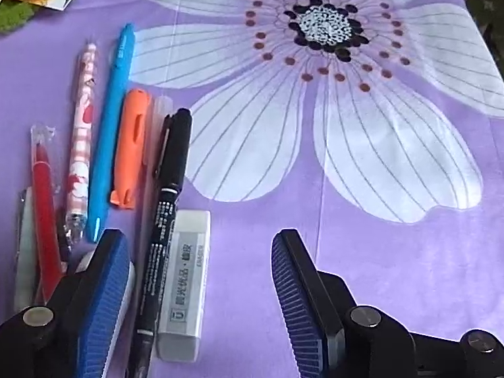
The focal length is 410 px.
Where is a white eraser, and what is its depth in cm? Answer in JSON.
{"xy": [186, 284], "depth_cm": 15.6}
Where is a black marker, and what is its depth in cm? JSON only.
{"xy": [161, 232], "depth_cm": 16.4}
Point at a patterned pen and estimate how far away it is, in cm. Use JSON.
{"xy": [82, 133], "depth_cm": 20.7}
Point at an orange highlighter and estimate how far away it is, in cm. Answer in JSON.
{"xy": [132, 146], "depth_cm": 19.8}
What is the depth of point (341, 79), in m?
0.214
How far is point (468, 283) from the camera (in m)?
0.141
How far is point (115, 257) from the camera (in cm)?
10.2
